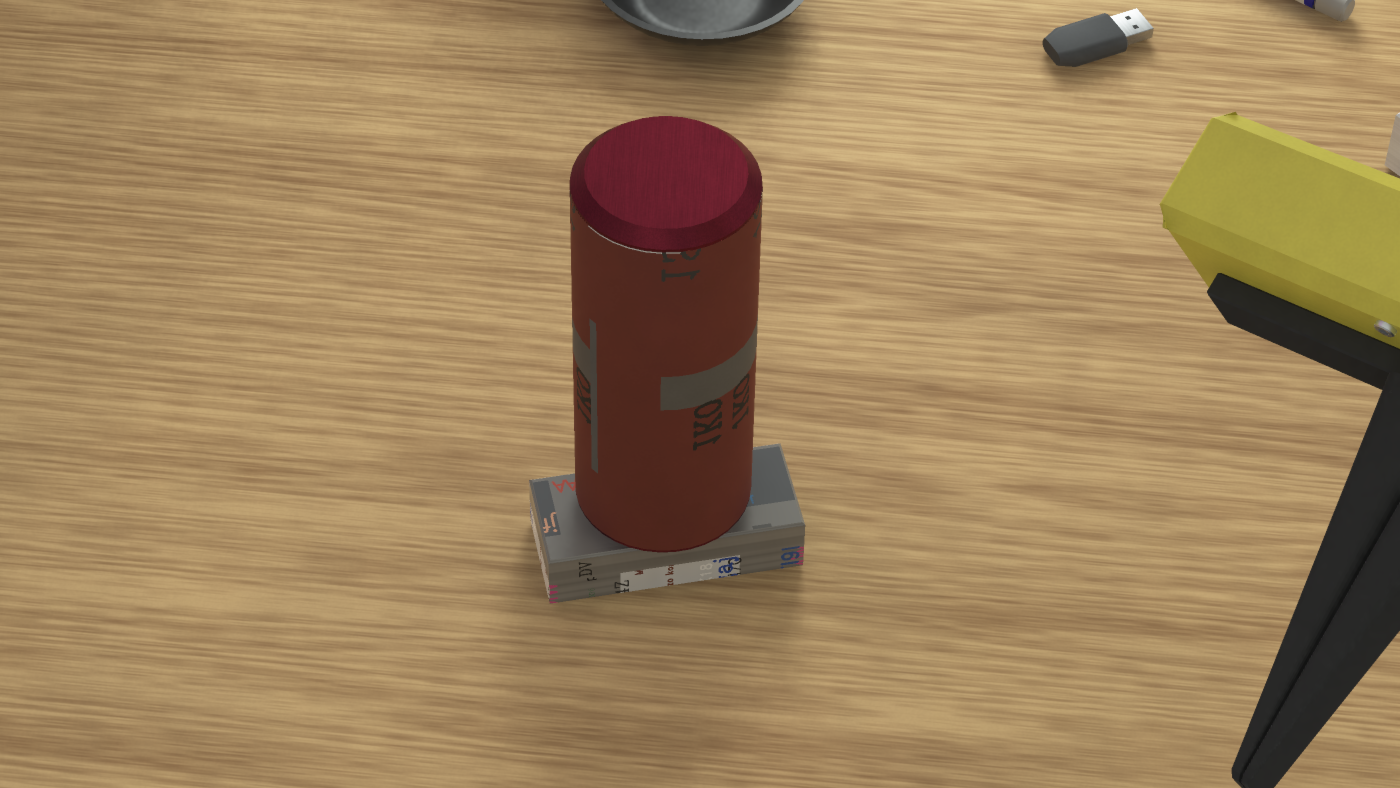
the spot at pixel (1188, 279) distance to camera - 111 cm.
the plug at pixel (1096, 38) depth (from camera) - 118 cm.
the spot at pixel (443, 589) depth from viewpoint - 102 cm.
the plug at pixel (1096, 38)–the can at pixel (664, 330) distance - 31 cm.
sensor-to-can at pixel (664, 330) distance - 93 cm.
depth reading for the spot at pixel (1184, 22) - 120 cm.
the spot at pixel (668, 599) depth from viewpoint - 102 cm.
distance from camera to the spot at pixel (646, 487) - 98 cm.
